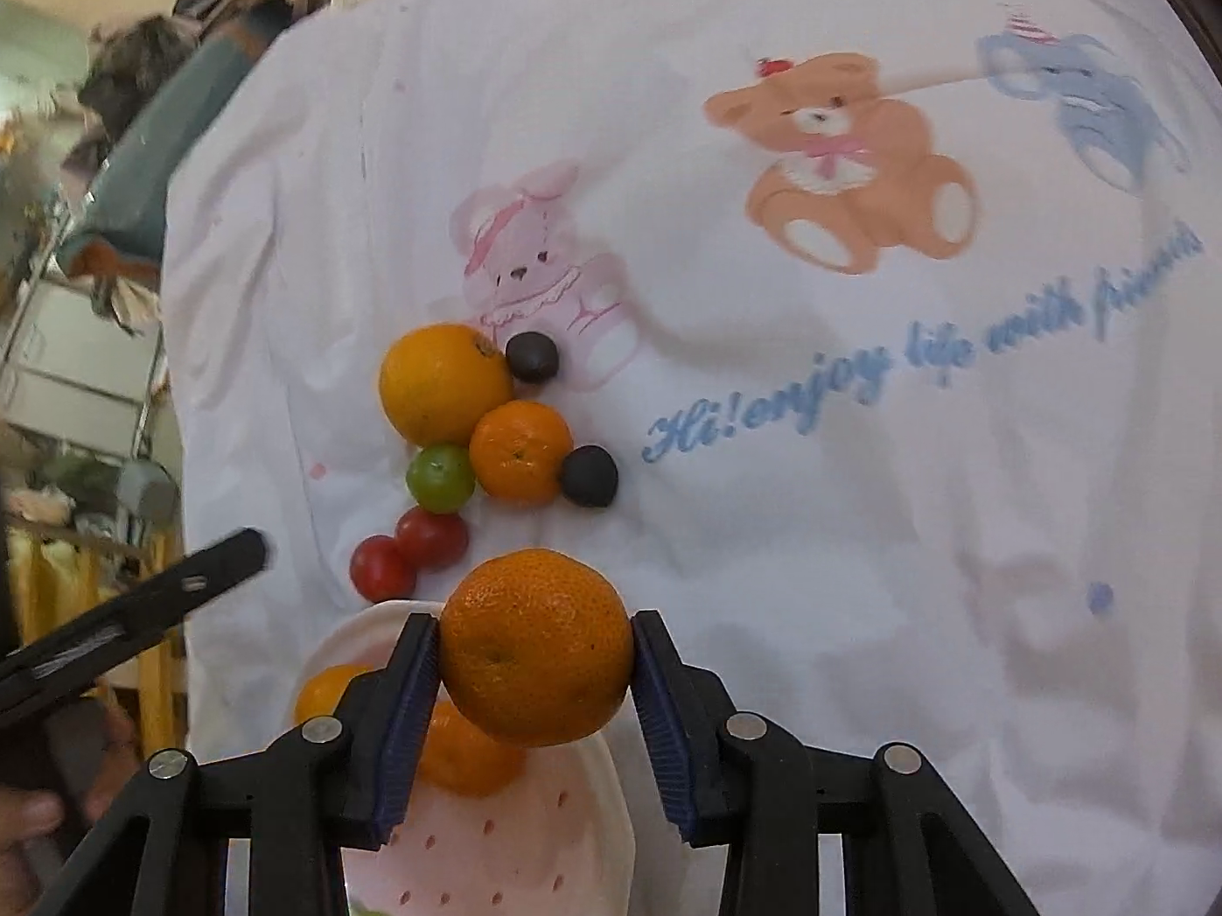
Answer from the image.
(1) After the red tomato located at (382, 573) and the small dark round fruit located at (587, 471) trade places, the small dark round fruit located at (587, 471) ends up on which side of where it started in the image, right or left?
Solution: Left.
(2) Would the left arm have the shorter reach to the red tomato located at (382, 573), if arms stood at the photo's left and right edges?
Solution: Yes.
